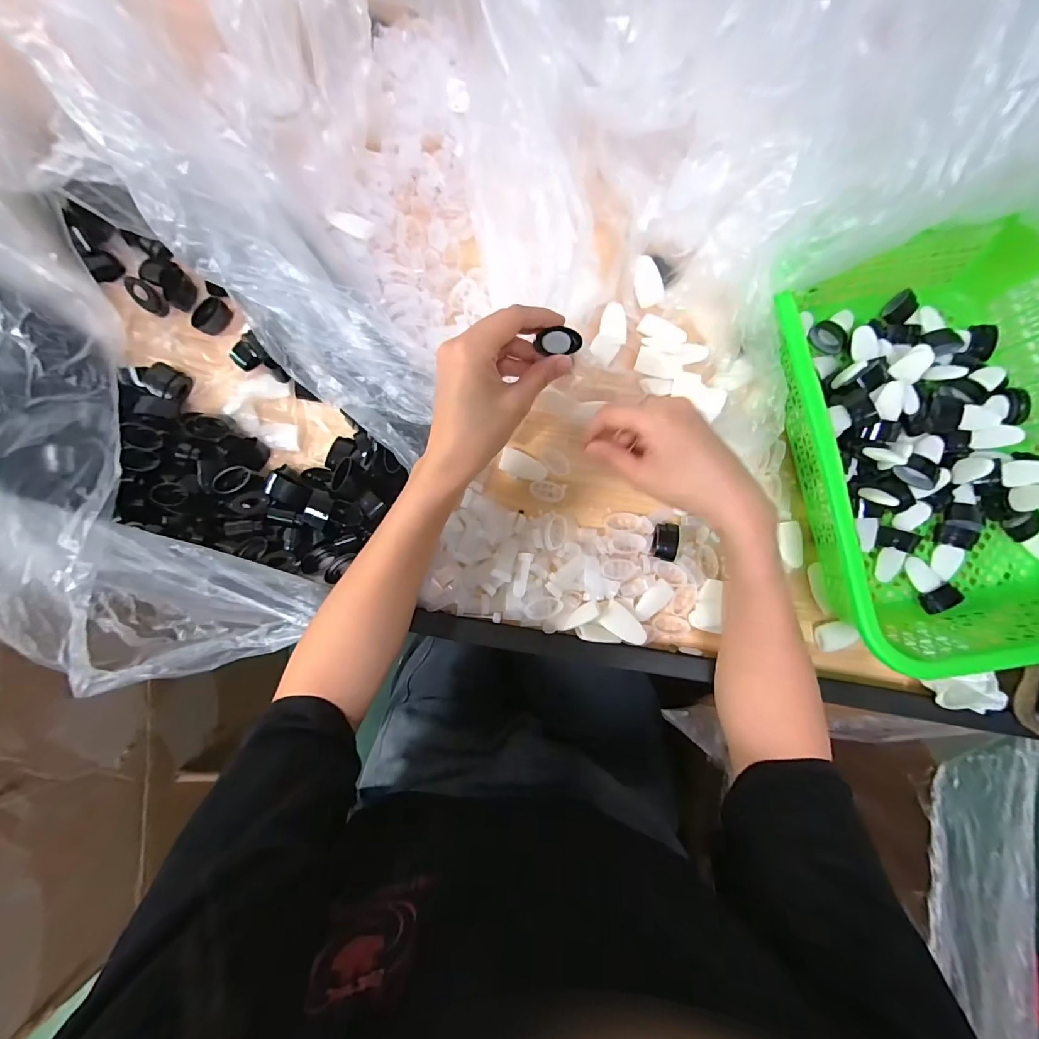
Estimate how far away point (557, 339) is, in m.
0.325
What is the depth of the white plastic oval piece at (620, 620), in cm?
38.6
